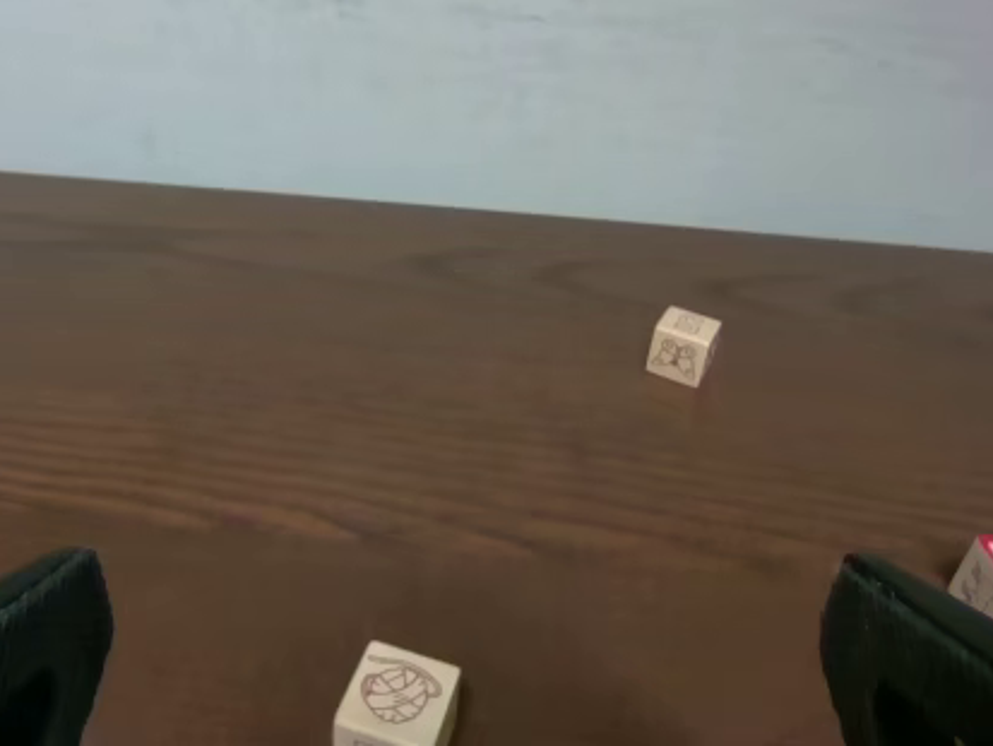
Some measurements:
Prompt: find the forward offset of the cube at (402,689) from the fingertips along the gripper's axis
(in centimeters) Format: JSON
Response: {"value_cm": 9.0}

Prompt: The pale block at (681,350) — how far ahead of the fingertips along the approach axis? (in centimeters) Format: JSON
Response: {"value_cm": 30.2}

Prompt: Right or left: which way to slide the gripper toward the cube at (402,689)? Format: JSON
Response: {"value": "left"}

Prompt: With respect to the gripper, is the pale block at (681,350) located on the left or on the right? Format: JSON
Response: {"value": "right"}

